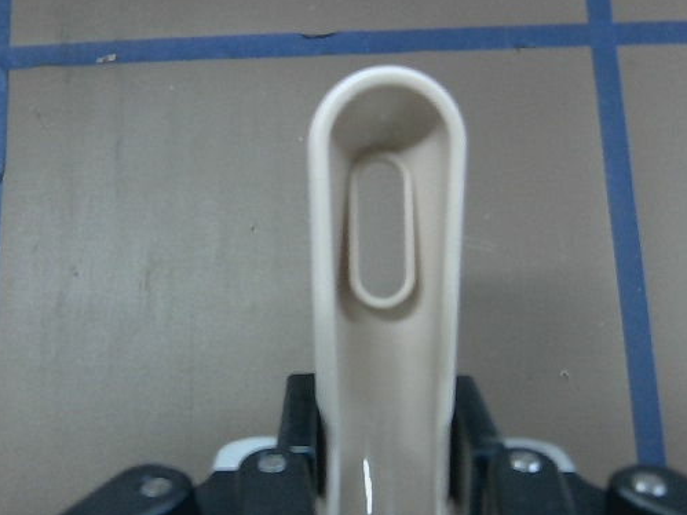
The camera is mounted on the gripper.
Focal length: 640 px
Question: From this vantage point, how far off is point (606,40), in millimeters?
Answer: 253 millimeters

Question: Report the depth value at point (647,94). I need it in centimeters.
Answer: 24.8 centimeters

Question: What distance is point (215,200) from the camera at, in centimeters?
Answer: 24.1 centimeters

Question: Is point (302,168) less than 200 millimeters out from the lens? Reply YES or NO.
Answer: NO

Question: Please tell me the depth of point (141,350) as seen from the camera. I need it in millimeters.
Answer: 229 millimeters

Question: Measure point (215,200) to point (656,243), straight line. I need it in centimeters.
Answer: 16.4 centimeters

